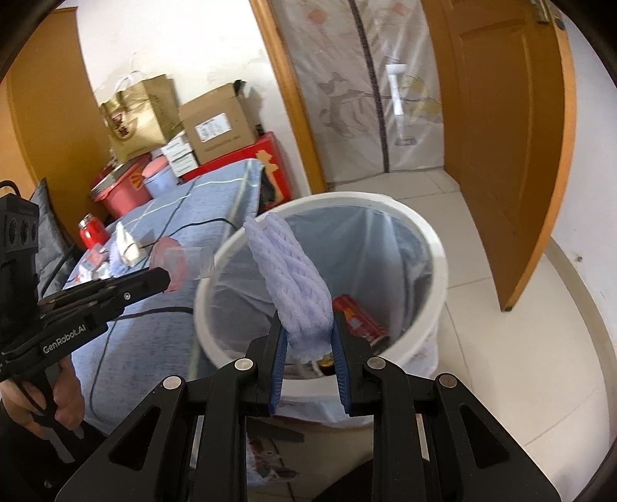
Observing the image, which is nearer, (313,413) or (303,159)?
(313,413)

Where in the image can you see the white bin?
[438, 267]

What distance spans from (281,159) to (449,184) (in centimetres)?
92.9

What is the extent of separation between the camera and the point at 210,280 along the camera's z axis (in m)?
0.239

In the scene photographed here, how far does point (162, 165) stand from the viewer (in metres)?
0.822

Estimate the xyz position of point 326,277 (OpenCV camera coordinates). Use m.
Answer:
(0.028, 0.025, 0.337)

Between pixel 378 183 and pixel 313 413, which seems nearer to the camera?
pixel 313 413

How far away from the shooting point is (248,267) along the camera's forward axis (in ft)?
0.963

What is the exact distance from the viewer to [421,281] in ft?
0.651

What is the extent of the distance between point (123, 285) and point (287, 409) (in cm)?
16.9

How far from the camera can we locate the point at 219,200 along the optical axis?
1.277ft

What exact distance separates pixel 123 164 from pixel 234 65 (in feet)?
2.079

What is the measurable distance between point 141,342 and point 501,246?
912 mm

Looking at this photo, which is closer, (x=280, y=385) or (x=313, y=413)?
(x=280, y=385)

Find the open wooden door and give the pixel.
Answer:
[509, 147]

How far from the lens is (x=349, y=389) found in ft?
0.221

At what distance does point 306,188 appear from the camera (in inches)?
43.75

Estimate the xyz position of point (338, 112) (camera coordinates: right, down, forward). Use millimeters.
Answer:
(167, -779, 1081)

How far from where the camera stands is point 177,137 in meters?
0.731

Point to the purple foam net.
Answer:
(296,294)
